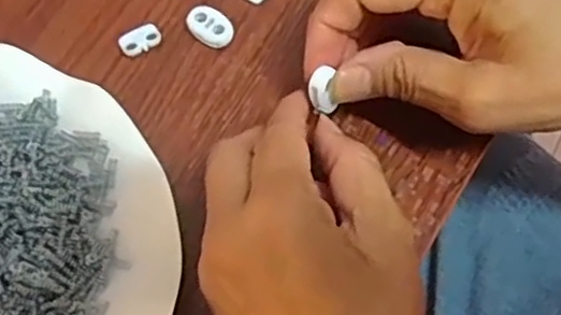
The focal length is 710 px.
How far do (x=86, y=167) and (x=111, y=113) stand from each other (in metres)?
0.024

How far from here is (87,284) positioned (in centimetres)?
26.8

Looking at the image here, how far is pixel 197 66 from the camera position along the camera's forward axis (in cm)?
32.8

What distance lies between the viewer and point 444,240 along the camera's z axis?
43.2cm

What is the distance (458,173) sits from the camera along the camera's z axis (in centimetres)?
30.8

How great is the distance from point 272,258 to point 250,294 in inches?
0.62

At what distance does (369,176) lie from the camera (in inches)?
10.34

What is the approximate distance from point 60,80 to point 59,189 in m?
0.048

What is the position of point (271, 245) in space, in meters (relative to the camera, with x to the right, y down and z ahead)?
(-0.003, 0.028, 0.223)

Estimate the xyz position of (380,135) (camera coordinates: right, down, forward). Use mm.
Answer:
(44, -9, 314)

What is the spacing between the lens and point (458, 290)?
0.428 meters

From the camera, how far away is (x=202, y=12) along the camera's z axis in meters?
0.330

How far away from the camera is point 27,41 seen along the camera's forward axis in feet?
1.068

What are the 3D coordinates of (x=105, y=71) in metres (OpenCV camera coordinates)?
(-0.078, -0.038, 0.320)

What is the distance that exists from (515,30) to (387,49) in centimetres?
4.9

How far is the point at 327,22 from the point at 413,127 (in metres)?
0.067

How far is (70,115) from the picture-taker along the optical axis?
290 millimetres
